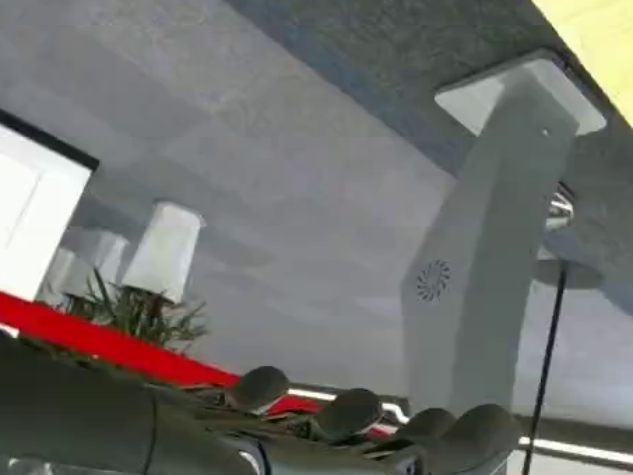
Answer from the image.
distance camera the spot at pixel [207, 179]
Use feet. -> Roughly 8.3 feet
Distance of the spot at pixel [37, 10] from the lens in feet? -> Roughly 5.8 feet
Tell me: the spot at pixel [438, 53] or the spot at pixel [426, 204], which is nearer the camera? -> The spot at pixel [438, 53]
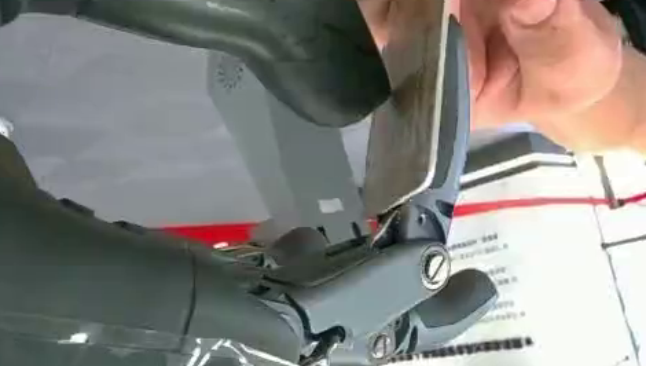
distance camera the spot at pixel [121, 46]
Use feet. -> Roughly 7.5 feet
Distance of the spot at pixel [329, 180] from the lens in feet? -> Roughly 4.2 feet
Tell me: the spot at pixel [474, 361] or the spot at pixel [263, 103], which is nearer the camera? -> The spot at pixel [263, 103]
